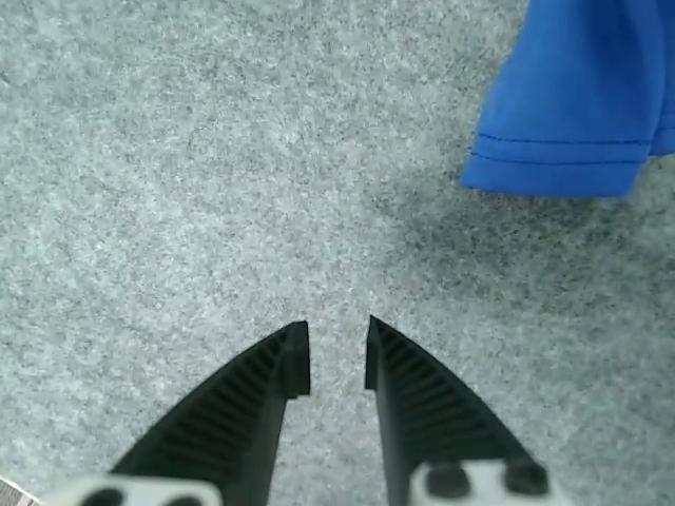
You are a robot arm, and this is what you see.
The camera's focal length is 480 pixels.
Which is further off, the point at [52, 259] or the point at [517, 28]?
the point at [52, 259]
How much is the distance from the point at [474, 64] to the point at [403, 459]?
13.8 centimeters
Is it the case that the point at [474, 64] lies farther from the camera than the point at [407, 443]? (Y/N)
Y
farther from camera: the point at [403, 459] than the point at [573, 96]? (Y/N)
N
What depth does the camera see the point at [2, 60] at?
17.8 centimeters
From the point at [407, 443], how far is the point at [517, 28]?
14.6 centimeters
